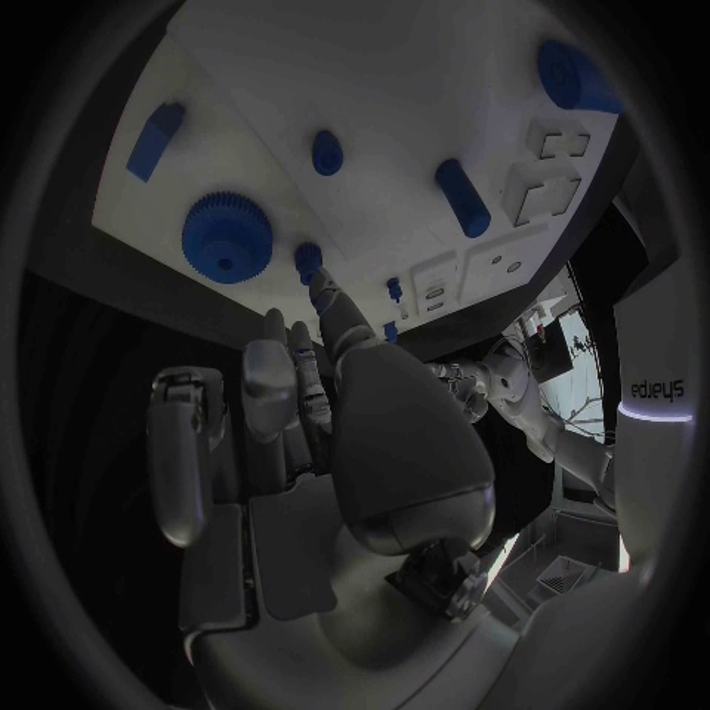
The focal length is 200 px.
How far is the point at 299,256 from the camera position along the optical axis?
135 millimetres

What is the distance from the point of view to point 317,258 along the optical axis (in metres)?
0.135

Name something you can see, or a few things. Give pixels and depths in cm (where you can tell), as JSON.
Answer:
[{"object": "gear", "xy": [224, 235]}, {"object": "small blue peg", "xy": [306, 262], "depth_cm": 13.3}]

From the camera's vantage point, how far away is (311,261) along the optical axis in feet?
0.436
